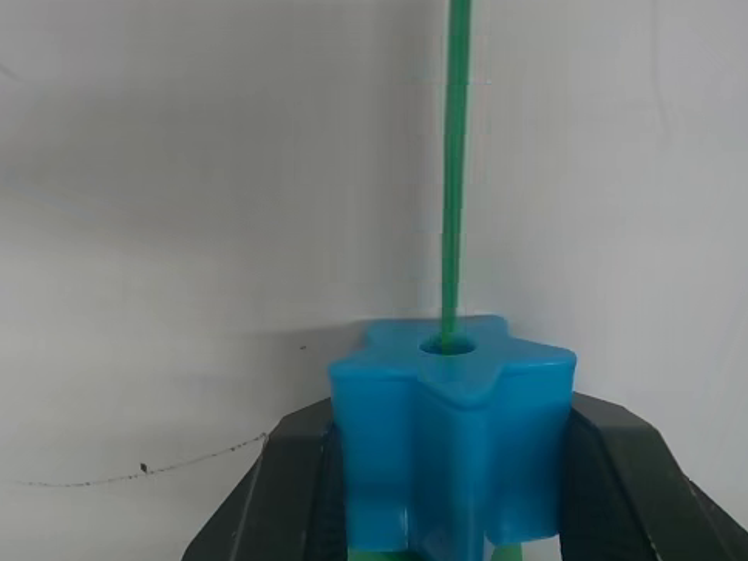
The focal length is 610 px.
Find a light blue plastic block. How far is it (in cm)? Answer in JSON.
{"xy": [448, 435], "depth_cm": 7.6}
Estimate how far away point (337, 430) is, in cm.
8.3
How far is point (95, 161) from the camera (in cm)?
9.0
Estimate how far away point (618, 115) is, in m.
0.090
